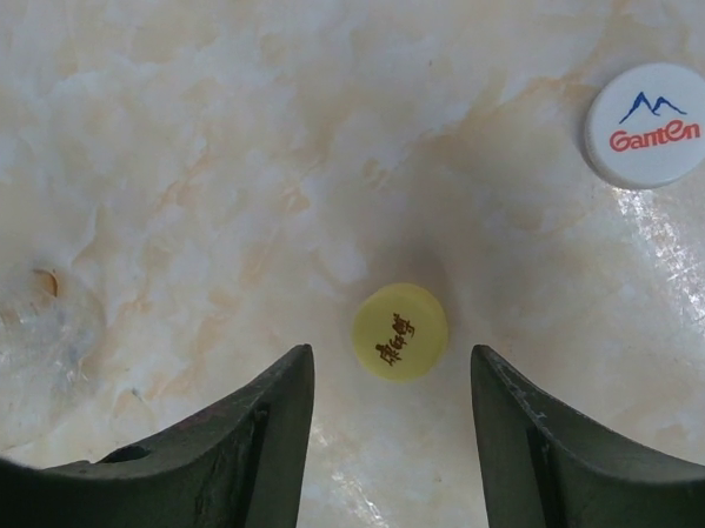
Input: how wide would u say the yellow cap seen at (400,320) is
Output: Around 3.0 centimetres
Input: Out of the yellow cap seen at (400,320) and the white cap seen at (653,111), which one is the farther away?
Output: The yellow cap
